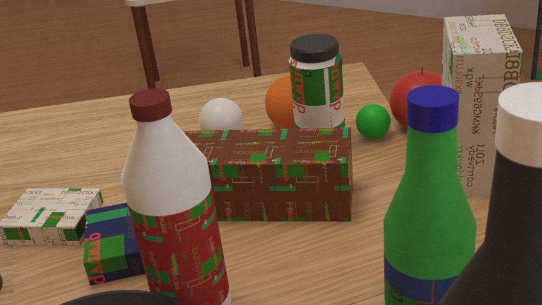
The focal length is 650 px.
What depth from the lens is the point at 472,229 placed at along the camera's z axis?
0.415 m

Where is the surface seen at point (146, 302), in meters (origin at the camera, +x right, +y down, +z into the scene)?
(-0.102, 0.123, 0.534)

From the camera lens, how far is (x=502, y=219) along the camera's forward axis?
9.23 inches

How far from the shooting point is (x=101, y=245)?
2.058ft

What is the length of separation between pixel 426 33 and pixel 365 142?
219.3cm

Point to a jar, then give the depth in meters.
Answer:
[317, 81], 0.723 meters

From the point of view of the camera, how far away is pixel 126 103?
3.195 ft

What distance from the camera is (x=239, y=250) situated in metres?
0.644

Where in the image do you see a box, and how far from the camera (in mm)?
[279,173], 648 mm

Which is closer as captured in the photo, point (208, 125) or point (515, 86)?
point (515, 86)

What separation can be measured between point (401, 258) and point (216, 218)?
0.566ft

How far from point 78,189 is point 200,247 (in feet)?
0.855

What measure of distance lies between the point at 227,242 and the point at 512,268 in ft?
1.447

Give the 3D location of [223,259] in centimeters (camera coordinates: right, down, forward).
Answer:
(-4.1, 9.1, 55.7)

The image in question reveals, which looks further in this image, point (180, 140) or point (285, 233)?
point (285, 233)

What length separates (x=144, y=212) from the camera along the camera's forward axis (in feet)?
1.626

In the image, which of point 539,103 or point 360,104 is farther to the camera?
point 360,104

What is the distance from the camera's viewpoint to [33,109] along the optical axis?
3.237 feet

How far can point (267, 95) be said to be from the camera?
0.827m
